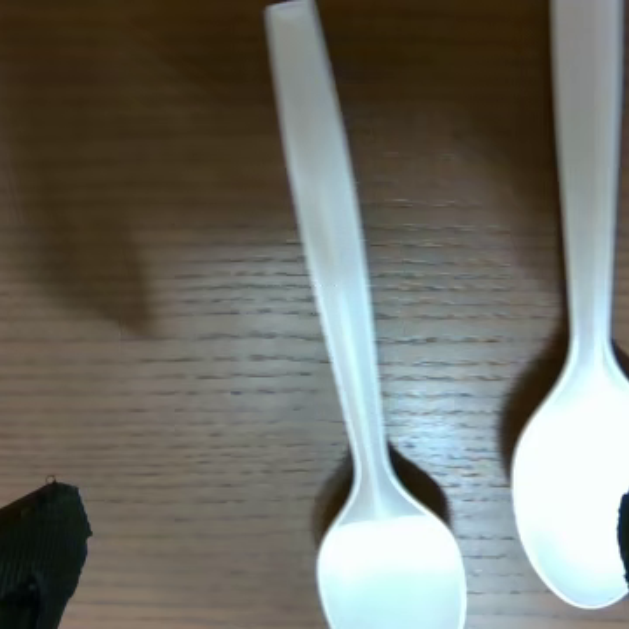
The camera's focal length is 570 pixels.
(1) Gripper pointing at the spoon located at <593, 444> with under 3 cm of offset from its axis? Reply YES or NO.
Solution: NO
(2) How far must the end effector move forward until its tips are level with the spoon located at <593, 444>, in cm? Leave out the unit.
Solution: 3.7
